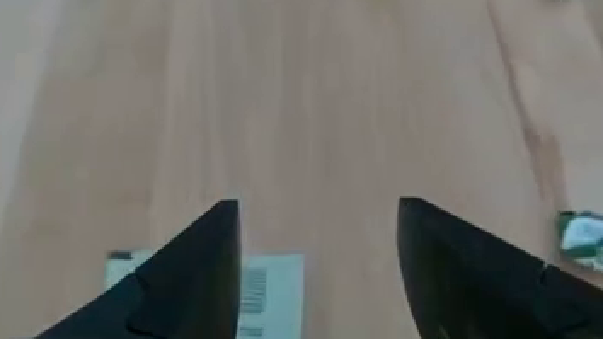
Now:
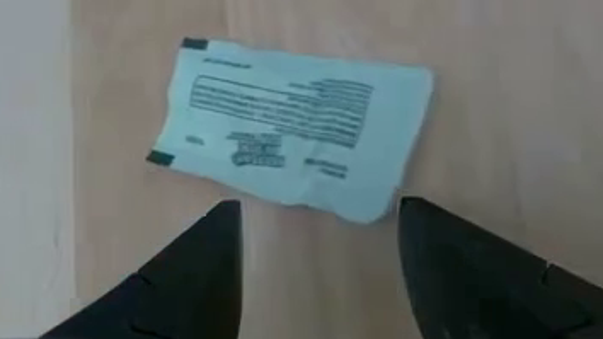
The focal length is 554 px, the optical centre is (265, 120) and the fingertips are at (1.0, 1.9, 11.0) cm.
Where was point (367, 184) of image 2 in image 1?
[279, 336]
